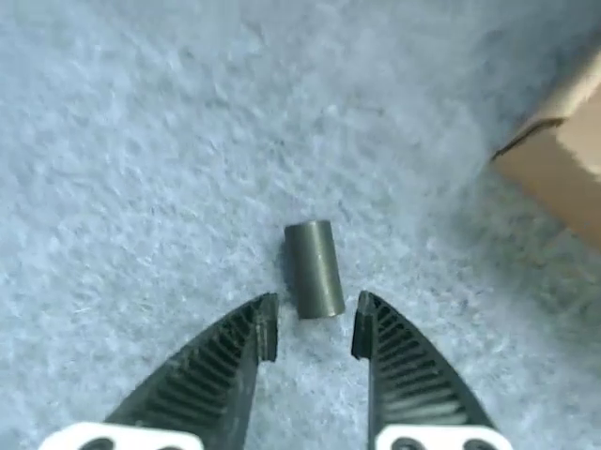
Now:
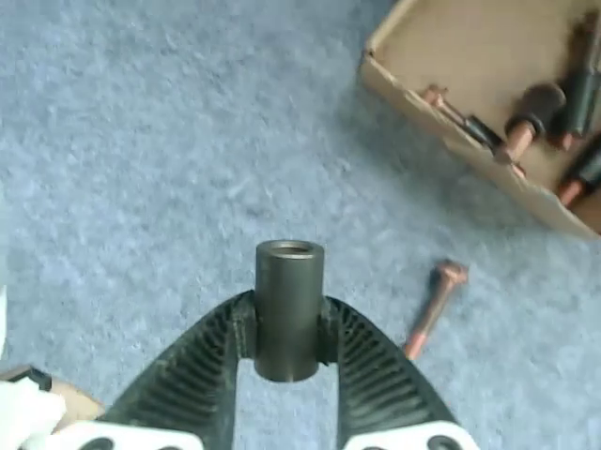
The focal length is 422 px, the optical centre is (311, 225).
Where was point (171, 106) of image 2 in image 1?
[207, 181]
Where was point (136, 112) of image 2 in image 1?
[154, 185]
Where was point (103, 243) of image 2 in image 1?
[76, 378]
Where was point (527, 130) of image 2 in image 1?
out of view
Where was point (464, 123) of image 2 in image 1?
out of view
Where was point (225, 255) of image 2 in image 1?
[262, 417]
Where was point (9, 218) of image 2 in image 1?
out of view
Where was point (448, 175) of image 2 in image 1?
out of view
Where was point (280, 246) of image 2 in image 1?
moved
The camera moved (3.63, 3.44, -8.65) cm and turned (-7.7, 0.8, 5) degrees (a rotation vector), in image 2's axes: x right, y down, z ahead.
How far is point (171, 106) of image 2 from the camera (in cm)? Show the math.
Match in image 1: (207, 181)
Lens distortion: small
With the camera's turn undone = (207, 181) rotated by (7.7, -0.8, -5) degrees = (192, 132)
Parallax in y = 132 - 106 = 26 px
Pixels from centre = 132 - 225 = -93 px
Depth = (focal length × move down - pixels from centre × move ahead) / parallax = (422 × 3.44 - (-93) × (-8.65)) / 26 = (1451.68 - 804.45) / 26 = 647.23 / 26 = 24.9 cm
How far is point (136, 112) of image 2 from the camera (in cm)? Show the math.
Match in image 1: (154, 185)
Lens distortion: small
With the camera's turn undone = (154, 185) rotated by (7.7, -0.8, -5) degrees = (139, 141)
Parallax in y = 141 - 112 = 29 px
Pixels from centre = 141 - 225 = -84 px
Depth = (focal length × move down - pixels from centre × move ahead) / parallax = (422 × 3.44 - (-84) × (-8.65)) / 29 = (1451.68 - 726.6) / 29 = 725.08 / 29 = 25.0 cm
